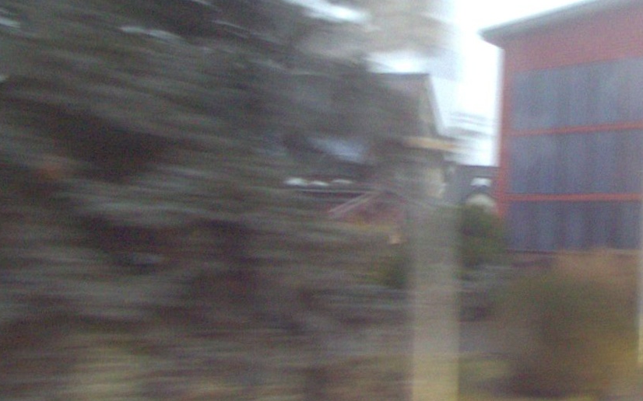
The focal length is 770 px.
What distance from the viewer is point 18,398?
21.2ft

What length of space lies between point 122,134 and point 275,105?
4.92 ft

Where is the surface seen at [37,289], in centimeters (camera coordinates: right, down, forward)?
(-236, 74, 683)

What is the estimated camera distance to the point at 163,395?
22.5 feet

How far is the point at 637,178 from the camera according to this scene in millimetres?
23666

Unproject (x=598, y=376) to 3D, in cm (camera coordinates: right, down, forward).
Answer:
(287, 175, 761)

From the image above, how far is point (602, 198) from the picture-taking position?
24495mm

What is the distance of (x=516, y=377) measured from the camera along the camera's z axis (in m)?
7.93

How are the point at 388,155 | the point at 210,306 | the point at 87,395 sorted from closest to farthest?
the point at 87,395 < the point at 388,155 < the point at 210,306

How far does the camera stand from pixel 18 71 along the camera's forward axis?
628 centimetres

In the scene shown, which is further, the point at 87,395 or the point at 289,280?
the point at 289,280

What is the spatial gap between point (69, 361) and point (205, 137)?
227cm

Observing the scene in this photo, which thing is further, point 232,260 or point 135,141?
point 232,260

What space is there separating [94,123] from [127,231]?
2033mm

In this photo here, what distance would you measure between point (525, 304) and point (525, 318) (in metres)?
0.16

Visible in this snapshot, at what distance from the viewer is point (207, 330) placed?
7.75 metres

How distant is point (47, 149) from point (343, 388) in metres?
3.29

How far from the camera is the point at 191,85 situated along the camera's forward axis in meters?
7.50

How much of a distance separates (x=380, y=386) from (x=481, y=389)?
1319 mm

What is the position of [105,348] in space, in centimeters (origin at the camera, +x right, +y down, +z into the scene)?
(-185, 125, 688)

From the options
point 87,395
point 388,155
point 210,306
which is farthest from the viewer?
point 210,306

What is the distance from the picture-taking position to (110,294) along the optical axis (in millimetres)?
6670

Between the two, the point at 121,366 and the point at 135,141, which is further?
the point at 135,141
